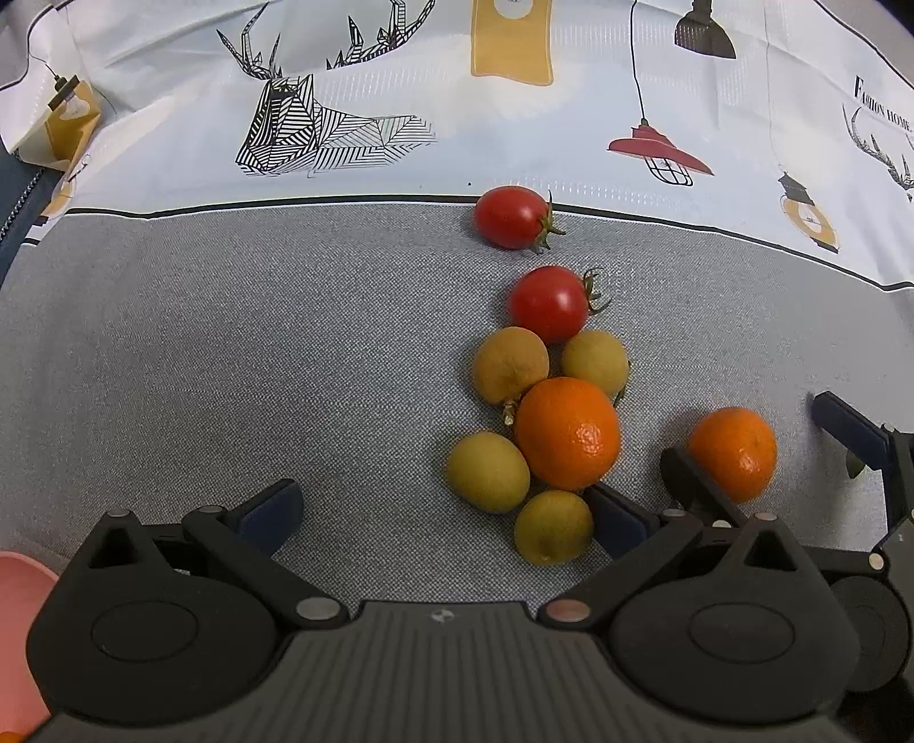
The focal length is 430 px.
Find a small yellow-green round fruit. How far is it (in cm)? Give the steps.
Pixel: (486, 470)
Edge pixels: (454, 446), (525, 497)
Apparent size = √((525 − 454)² + (497 − 446)²) = 87 px
Real size ≈ 3.0 cm
Depth = focal length × real size ÷ apparent size = 430 × 3.0 ÷ 87 = 14.8 cm
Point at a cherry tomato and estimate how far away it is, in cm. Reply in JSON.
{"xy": [512, 218], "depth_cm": 17.5}
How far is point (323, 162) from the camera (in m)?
0.22
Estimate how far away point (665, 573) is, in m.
0.07
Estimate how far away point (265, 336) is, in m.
0.17
